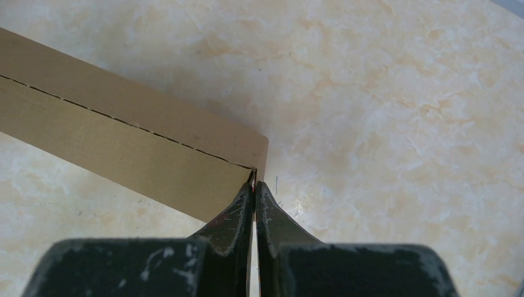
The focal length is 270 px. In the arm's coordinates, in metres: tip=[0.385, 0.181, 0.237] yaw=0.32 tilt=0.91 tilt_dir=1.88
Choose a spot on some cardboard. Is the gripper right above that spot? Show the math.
Cardboard: pixel (151, 142)
Spot straight below the gripper: (254, 172)
Gap right in the image: about -0.067 m
Gap up in the image: about 0.026 m
Image right, in the arm's axes = (cos(yaw), sin(yaw)) = (cos(0.32), sin(0.32)) = (0.949, 0.315)
Image up, in the arm's axes = (-sin(yaw), cos(yaw)) = (-0.315, 0.949)
Move = gap right * image right + gap up * image up = -0.067 * (0.949, 0.315) + 0.026 * (-0.315, 0.949) = (-0.072, 0.004) m
Goal = tip + move = (0.385, 0.181) + (-0.072, 0.004) = (0.313, 0.185) m
Distance to move = sqrt((-0.072)^2 + 0.004^2) = 0.072 m
Lined up (within 0.02 m)? 0.072 >= 0.02, so no
